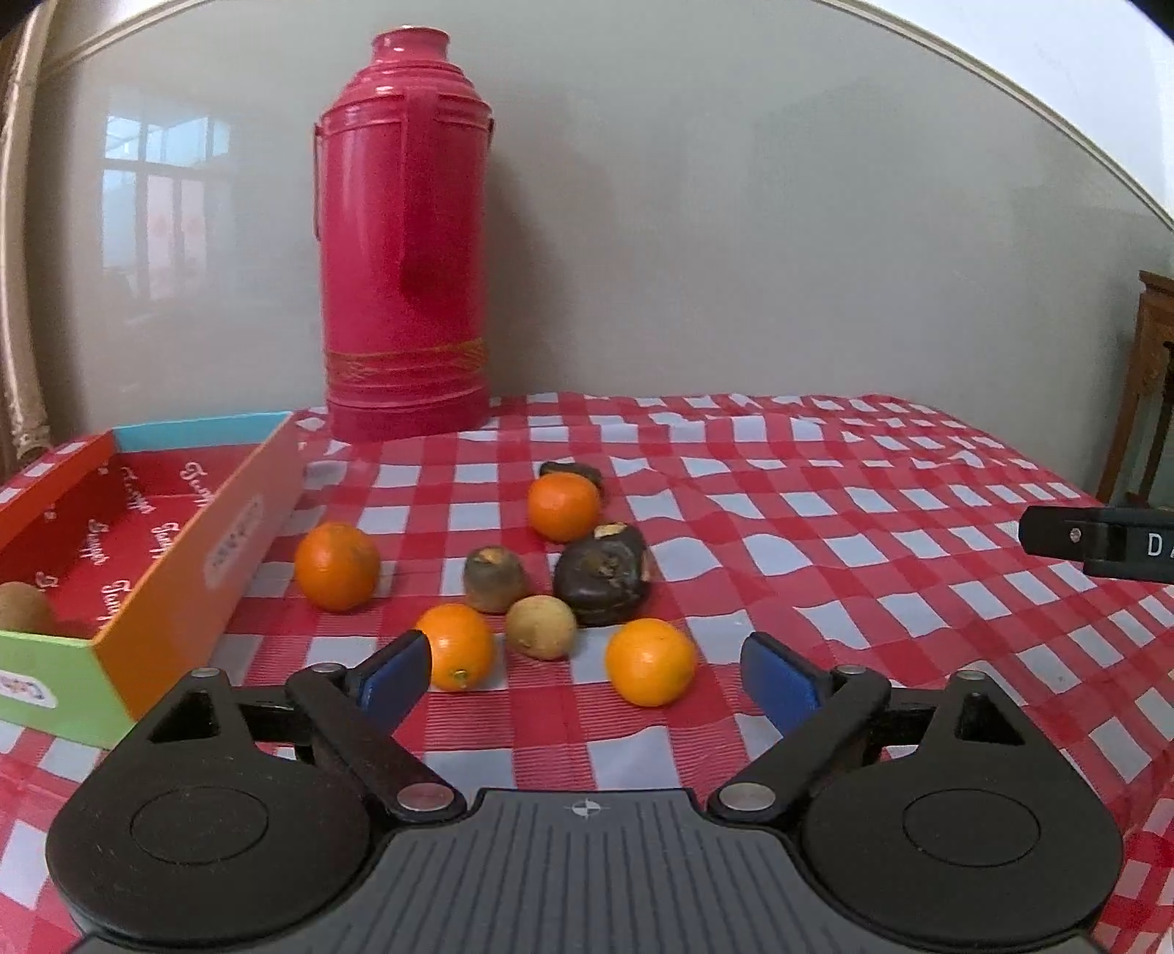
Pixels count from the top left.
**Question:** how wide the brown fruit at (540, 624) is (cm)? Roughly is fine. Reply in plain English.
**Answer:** Just about 3cm.

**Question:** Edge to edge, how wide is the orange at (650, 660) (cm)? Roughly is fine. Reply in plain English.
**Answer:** That'd be about 3cm.

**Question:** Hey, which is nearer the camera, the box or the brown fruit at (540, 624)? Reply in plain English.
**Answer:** The brown fruit, I think.

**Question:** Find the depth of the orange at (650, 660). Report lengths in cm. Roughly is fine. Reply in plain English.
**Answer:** I'd estimate 19cm.

